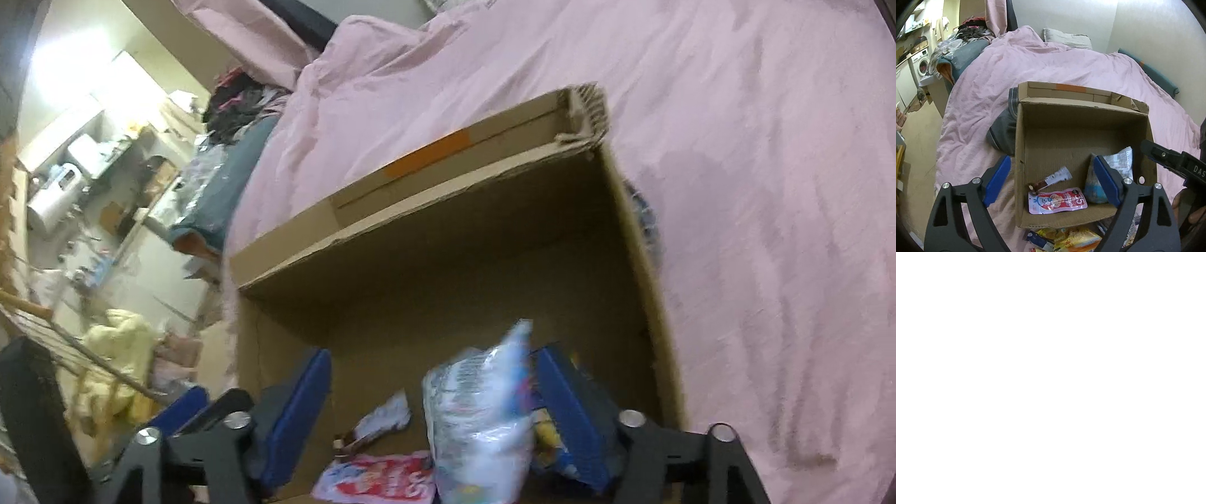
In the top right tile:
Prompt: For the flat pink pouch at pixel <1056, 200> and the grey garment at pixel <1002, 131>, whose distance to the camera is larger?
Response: the grey garment

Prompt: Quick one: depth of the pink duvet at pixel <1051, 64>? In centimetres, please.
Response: 67.4 cm

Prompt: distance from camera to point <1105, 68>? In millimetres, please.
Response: 737 mm

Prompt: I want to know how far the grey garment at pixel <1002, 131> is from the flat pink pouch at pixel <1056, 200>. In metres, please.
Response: 0.192 m

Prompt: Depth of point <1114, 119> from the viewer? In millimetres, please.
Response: 226 mm

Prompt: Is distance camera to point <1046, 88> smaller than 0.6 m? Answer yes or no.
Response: yes

